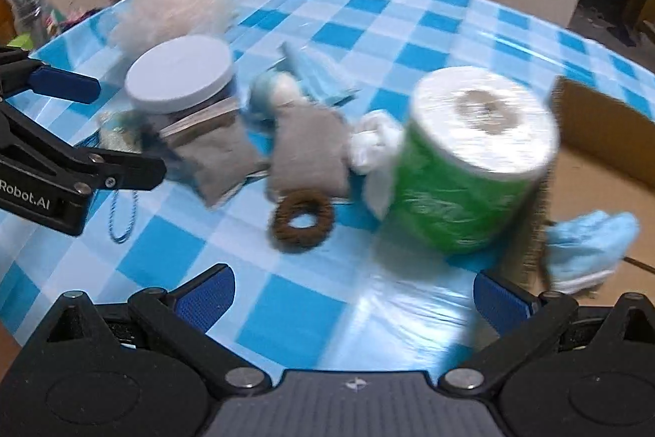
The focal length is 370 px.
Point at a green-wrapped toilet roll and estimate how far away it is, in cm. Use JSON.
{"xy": [473, 156], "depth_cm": 19.4}
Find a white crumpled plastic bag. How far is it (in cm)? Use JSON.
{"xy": [376, 140], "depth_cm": 29.5}
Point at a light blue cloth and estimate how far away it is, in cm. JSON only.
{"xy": [318, 76], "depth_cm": 34.3}
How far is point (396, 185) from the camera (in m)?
0.254
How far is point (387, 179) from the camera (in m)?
0.254
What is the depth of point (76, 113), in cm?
33.0
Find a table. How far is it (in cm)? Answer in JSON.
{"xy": [408, 30], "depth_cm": 46.1}
